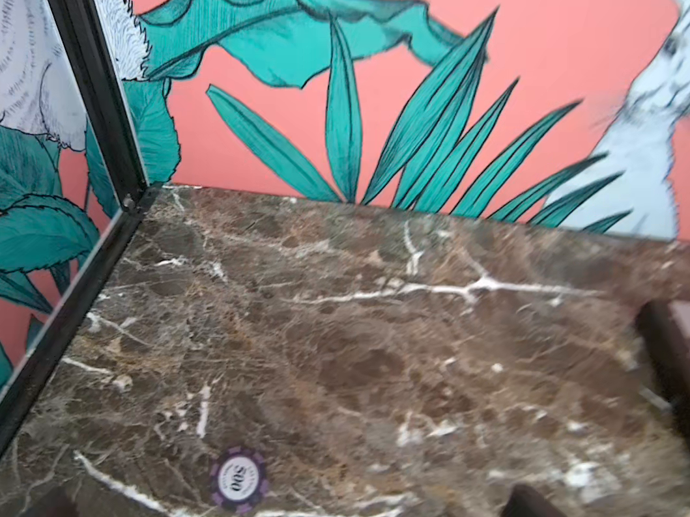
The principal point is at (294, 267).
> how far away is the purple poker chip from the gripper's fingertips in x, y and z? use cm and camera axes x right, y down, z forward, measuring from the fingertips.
[-3.3, 8.7, 20.5]
